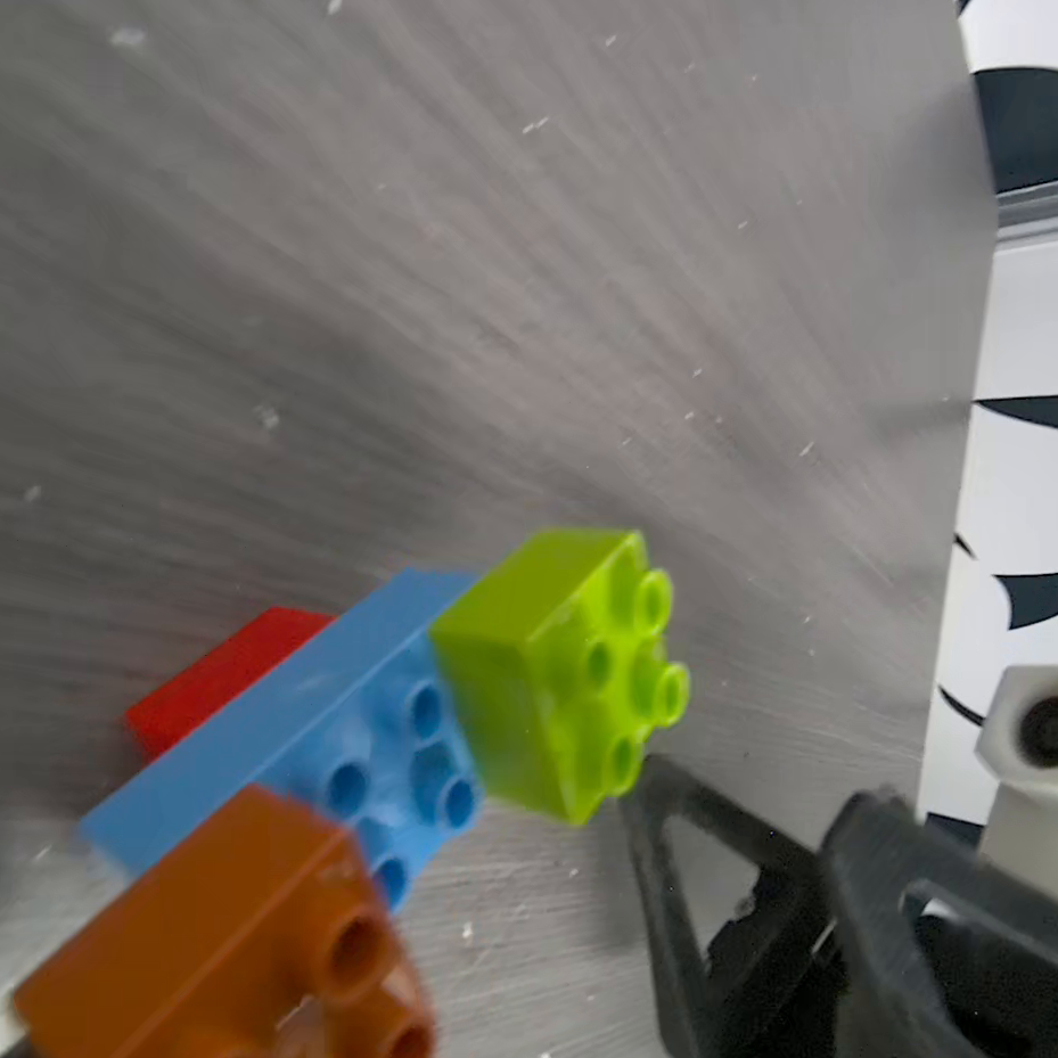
Query: Packing a shelf left to right in the order shown in the photo, does the lime-green brick @ (560, 673) go in before or after the orange lego brick @ (227, 1019)?
(A) after
(B) before
Result: A
Query: If a robot told to pick up whichever of the lime-green brick @ (560, 673) or the orange lego brick @ (227, 1019) is on the left grabbed the wrong one, which did it grab?
(A) the orange lego brick
(B) the lime-green brick
Result: B
Query: Is the sign of range_to(the longer blue brick @ (341, 730)) minus range_to(the orange lego brick @ (227, 1019)) positive or negative?
(A) positive
(B) negative
Result: A
Query: Applying a synthetic depth-of-field filter focused right near the lens, which would lose more detail, the orange lego brick @ (227, 1019) or the lime-green brick @ (560, 673)?
(A) the orange lego brick
(B) the lime-green brick
Result: B
Query: If a marble started at the longer blue brick @ (341, 730) and rolled straight toward the right edge of the photo, would it cross the photo's centre line?
(A) yes
(B) no
Result: A
